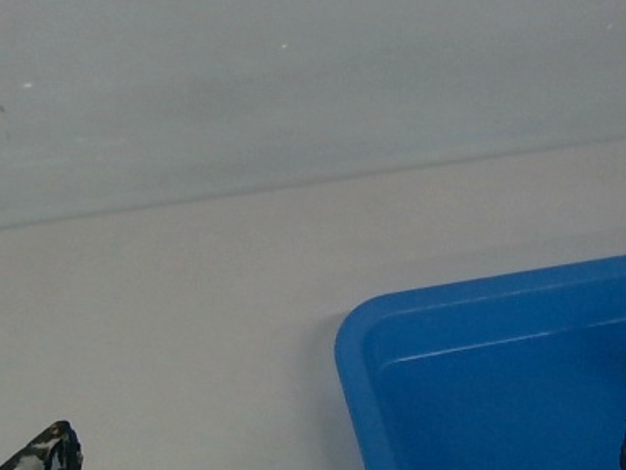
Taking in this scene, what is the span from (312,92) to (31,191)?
0.617 feet

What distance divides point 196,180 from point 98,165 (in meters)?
0.062

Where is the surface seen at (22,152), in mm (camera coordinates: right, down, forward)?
(-178, -50, 405)

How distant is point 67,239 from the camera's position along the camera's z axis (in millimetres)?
404

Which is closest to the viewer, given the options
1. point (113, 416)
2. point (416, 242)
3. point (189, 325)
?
point (113, 416)

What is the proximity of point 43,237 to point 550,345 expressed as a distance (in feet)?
0.991

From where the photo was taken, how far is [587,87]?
0.483 m

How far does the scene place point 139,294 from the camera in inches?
14.69

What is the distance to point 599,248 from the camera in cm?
40.9

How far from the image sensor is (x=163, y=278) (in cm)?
38.2

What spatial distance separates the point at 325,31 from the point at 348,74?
0.031 m

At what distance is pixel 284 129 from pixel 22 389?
0.738 feet

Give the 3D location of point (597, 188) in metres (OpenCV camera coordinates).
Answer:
(0.191, -0.031, 0.454)

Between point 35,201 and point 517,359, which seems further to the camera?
point 35,201

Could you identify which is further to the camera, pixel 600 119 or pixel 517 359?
pixel 600 119

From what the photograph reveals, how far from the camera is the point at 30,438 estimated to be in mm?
308

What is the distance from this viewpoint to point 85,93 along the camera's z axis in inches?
15.64

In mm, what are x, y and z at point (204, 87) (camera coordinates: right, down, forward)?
(-67, -90, 413)

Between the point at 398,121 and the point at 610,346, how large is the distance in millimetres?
200

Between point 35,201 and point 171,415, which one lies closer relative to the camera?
point 171,415

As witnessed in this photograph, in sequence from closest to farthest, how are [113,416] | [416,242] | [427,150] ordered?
1. [113,416]
2. [416,242]
3. [427,150]

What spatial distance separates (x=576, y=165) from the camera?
47.1 cm

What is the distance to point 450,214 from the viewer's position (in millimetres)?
429
